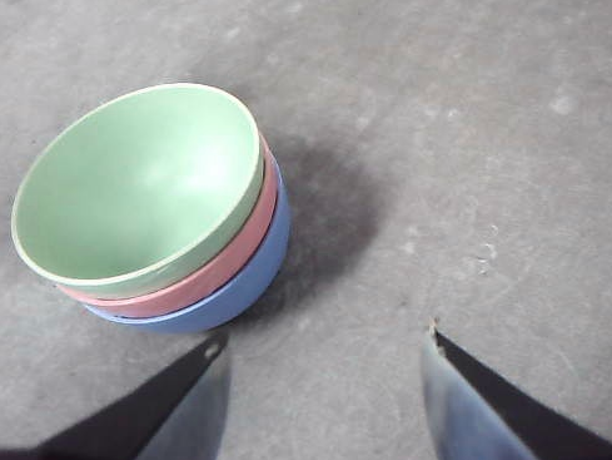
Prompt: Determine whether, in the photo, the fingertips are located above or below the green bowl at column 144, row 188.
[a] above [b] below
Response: [b] below

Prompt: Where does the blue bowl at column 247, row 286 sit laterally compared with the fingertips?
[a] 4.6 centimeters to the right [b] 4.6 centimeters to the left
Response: [b] 4.6 centimeters to the left

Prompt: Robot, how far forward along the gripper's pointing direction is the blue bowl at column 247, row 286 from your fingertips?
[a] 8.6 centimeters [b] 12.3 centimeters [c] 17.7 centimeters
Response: [c] 17.7 centimeters

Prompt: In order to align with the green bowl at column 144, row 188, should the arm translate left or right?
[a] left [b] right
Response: [a] left

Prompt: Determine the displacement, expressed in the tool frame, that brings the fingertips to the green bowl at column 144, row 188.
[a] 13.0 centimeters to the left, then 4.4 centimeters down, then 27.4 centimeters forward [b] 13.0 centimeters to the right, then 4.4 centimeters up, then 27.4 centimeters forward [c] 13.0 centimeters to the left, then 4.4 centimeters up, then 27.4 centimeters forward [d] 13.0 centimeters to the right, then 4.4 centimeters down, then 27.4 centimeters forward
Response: [a] 13.0 centimeters to the left, then 4.4 centimeters down, then 27.4 centimeters forward

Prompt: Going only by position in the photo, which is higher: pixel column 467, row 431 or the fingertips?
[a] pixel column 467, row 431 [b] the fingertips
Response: [b] the fingertips

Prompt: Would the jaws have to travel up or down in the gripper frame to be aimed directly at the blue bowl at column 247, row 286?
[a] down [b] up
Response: [a] down

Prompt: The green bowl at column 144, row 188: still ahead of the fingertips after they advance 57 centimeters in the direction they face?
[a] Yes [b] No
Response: [b] No

